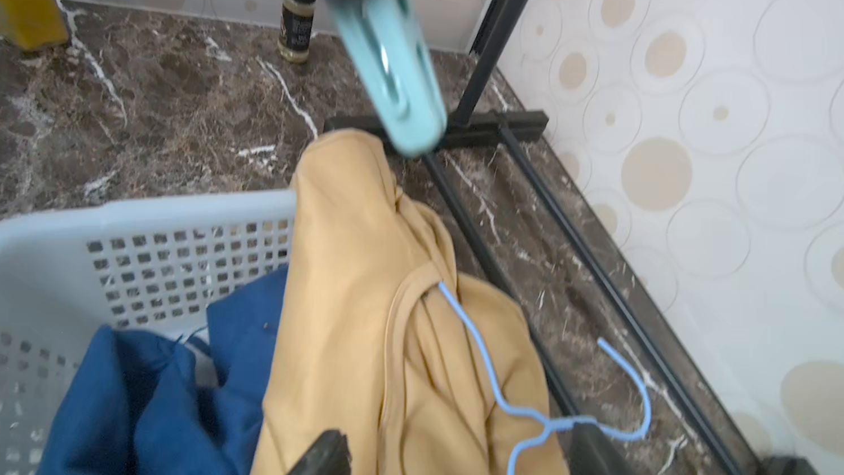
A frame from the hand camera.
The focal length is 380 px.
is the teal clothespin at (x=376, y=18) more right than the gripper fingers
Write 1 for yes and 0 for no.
0
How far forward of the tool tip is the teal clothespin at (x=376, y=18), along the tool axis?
roughly 2.9 centimetres
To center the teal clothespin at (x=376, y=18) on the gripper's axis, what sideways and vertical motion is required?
1.9 centimetres left; 8.9 centimetres up
